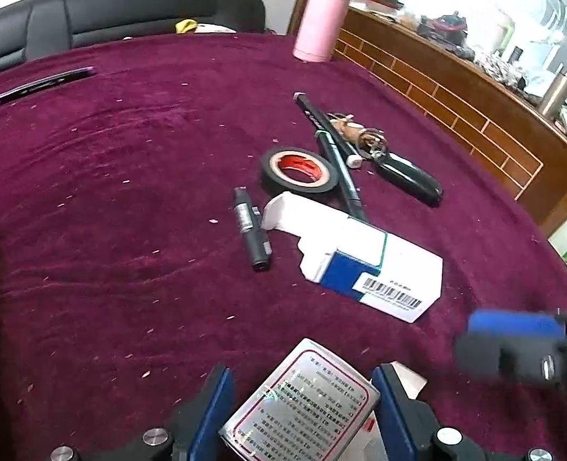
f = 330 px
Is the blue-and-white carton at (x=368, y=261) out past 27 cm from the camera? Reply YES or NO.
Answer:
NO
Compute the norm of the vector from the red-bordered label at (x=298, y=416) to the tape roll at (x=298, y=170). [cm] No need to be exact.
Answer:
About 22 cm
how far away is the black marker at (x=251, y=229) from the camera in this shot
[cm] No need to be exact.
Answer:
About 21 cm
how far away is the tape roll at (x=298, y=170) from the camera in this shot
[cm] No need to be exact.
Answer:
About 28 cm
